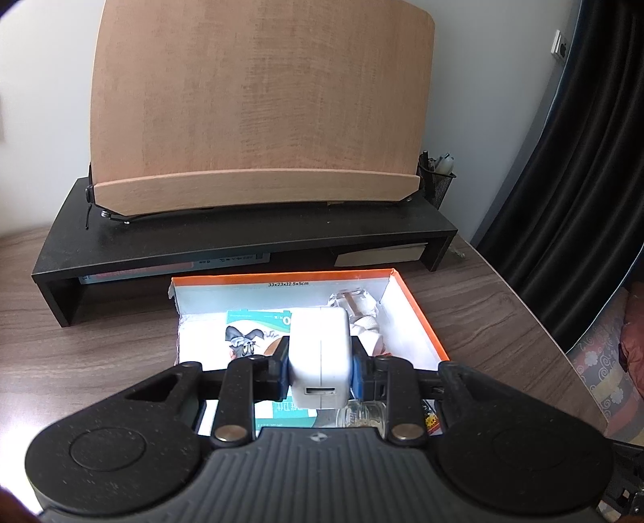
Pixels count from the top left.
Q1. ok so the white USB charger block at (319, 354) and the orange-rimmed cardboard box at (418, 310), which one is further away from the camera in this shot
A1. orange-rimmed cardboard box

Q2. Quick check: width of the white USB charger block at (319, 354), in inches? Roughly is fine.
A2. 1

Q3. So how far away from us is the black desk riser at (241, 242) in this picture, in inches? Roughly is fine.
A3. 10

